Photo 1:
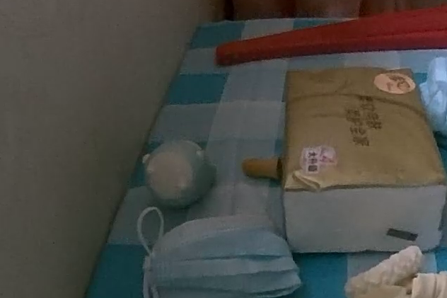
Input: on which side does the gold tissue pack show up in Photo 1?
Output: right
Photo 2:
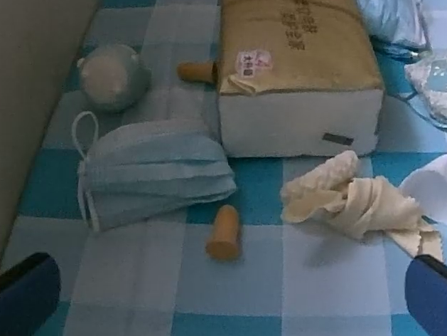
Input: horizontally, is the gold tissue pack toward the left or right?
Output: right
